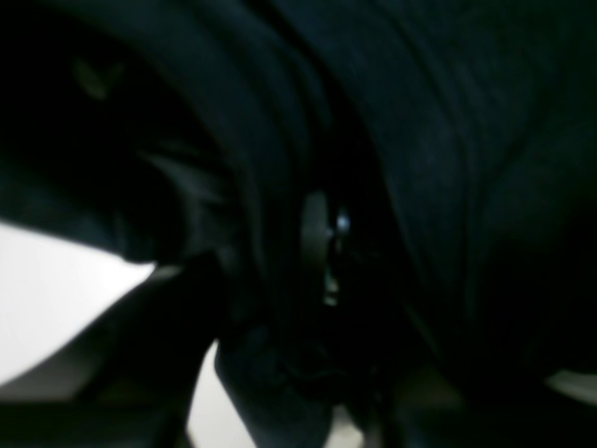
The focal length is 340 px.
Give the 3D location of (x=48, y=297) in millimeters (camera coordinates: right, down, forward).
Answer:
(-127, 37, 163)

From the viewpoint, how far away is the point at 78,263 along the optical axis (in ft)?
0.507

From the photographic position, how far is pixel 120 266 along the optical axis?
147mm

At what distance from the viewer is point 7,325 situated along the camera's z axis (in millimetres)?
173

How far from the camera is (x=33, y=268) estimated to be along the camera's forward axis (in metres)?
0.162

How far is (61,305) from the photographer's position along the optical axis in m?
0.162

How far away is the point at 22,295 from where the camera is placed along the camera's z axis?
167 millimetres

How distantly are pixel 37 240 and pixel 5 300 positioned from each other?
4.7cm

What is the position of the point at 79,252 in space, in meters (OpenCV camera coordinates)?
(-0.102, 0.013, 0.151)

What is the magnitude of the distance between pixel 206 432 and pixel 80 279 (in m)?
0.095

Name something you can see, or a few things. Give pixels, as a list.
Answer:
- t-shirt (433,156)

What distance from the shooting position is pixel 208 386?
0.503 ft

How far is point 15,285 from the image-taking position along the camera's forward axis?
0.166m
